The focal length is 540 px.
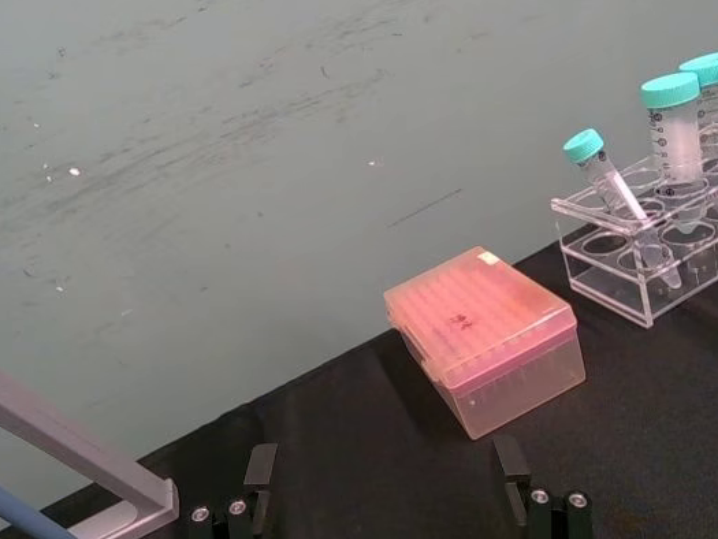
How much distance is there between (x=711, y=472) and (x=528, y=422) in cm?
9.1

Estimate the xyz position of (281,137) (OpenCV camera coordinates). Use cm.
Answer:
(-9.5, -16.1, 65.1)

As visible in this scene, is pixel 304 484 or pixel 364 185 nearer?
pixel 304 484

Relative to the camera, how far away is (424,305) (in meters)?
0.359

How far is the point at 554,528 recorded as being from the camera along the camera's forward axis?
0.148m

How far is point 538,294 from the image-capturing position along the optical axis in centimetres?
32.1

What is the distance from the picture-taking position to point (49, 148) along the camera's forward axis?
1.920ft

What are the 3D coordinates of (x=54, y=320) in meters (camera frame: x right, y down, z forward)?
(-0.366, 0.061, 0.650)

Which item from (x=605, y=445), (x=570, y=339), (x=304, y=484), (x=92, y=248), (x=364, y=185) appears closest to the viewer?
(x=605, y=445)

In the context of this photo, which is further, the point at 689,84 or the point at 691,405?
the point at 689,84

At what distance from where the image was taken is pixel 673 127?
352 millimetres

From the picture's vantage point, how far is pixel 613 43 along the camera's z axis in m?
0.739

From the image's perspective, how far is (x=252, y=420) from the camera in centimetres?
41.1

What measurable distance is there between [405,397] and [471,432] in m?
0.066

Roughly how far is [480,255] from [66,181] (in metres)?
0.477

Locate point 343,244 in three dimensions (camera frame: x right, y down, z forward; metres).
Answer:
(-0.020, -0.034, 0.723)

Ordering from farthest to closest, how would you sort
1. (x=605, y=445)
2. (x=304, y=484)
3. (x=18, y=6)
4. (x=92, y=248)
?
(x=92, y=248)
(x=18, y=6)
(x=304, y=484)
(x=605, y=445)

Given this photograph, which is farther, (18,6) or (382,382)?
(18,6)

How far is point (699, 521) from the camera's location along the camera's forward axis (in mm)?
230

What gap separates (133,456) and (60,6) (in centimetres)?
56.1

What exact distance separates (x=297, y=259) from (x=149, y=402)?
0.274m

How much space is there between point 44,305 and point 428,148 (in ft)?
1.685

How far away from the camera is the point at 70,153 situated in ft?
1.946
